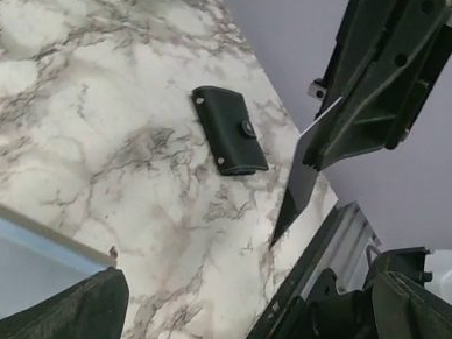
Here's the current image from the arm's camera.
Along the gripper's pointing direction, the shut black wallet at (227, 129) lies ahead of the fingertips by 334 millimeters.
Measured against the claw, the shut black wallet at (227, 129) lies left.
